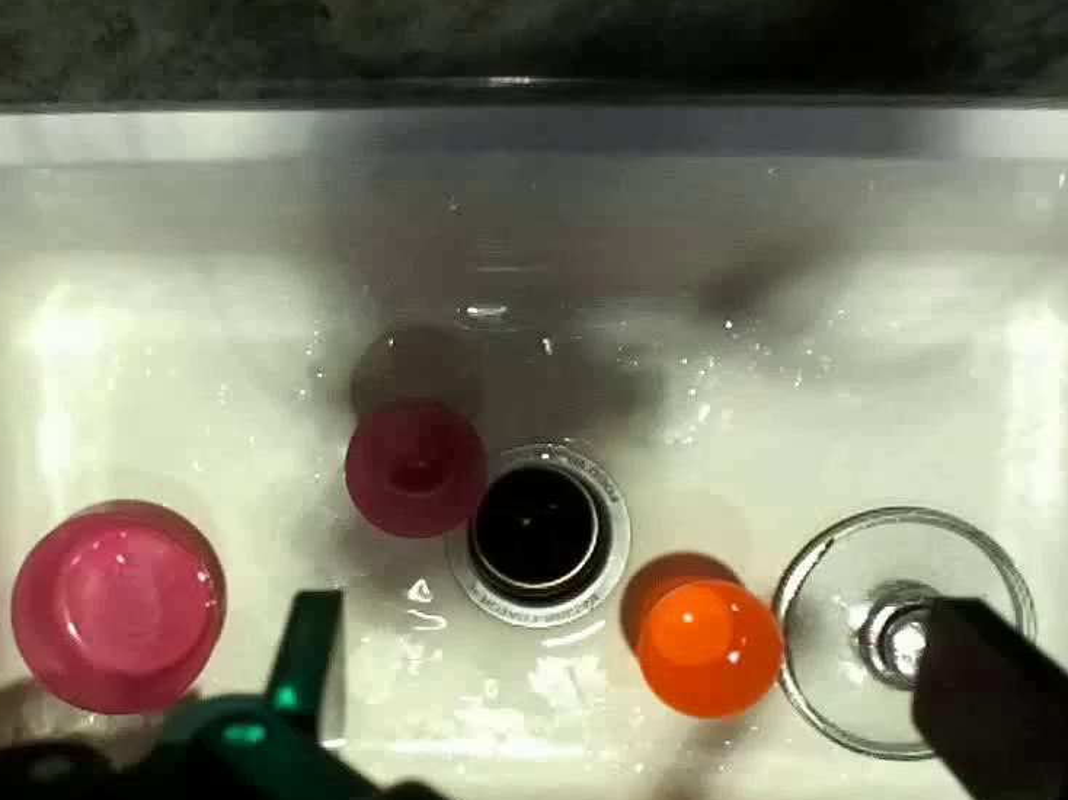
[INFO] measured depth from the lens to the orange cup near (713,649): 568 millimetres
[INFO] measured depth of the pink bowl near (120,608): 664 millimetres
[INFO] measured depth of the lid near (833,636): 640 millimetres
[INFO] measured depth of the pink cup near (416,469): 570 millimetres
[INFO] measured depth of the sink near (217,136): 464 millimetres
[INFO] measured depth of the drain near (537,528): 657 millimetres
